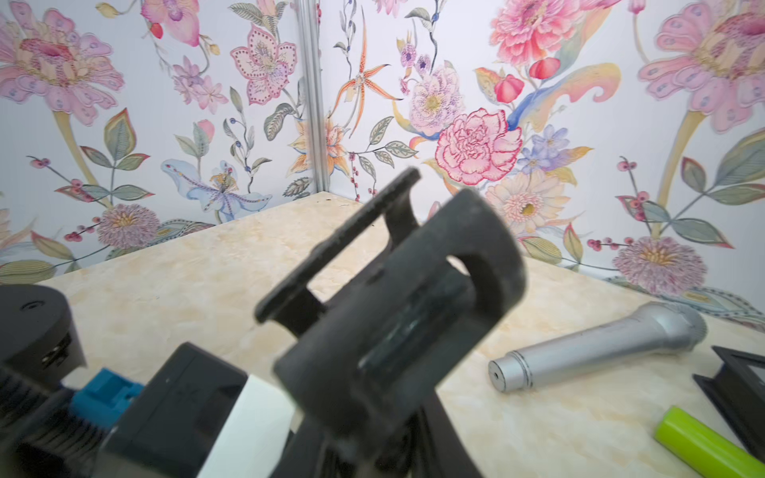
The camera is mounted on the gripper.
Input: I need to center on the silver microphone at (600, 343). Shift left or right?
Output: Right for the silver microphone at (600, 343).
Input: Robot, how far forward along the gripper's axis is the silver microphone at (600, 343) from your fingertips, in mm? A rough figure will do.
Output: 129mm in the pointing direction.
